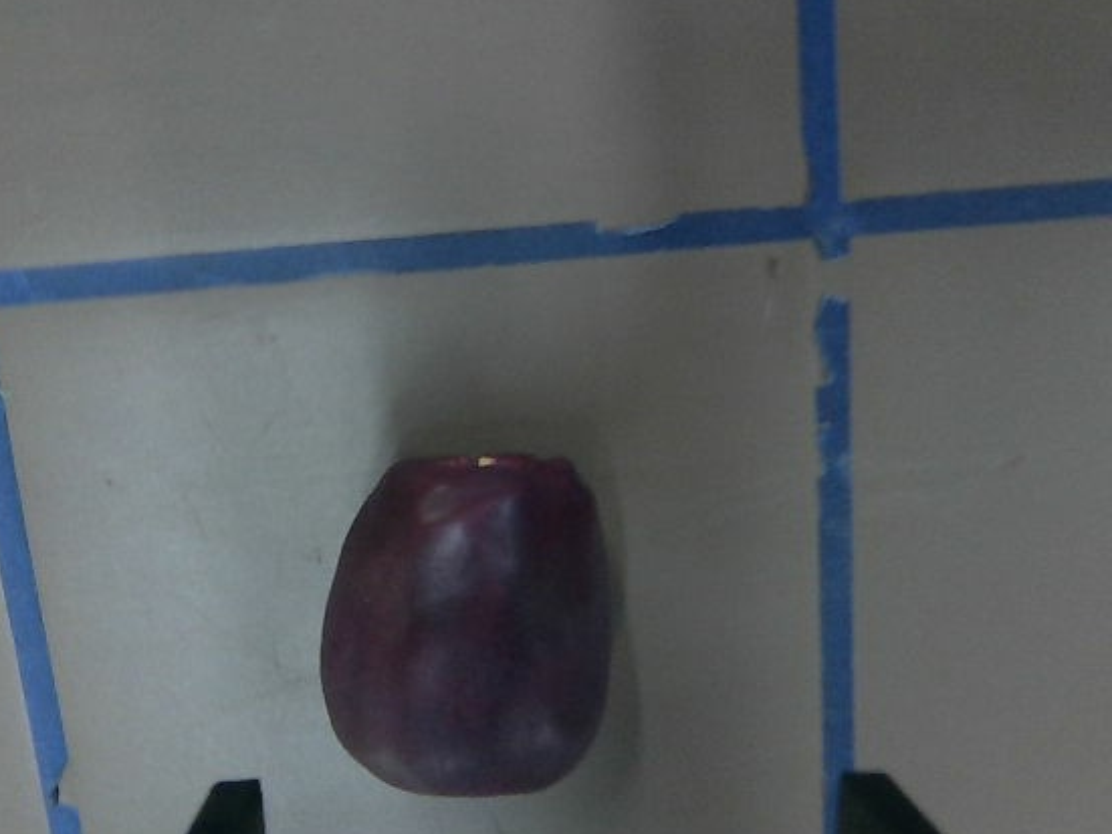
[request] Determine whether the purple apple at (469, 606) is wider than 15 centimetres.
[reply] Nope
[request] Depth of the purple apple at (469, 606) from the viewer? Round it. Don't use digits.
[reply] Twenty-two centimetres
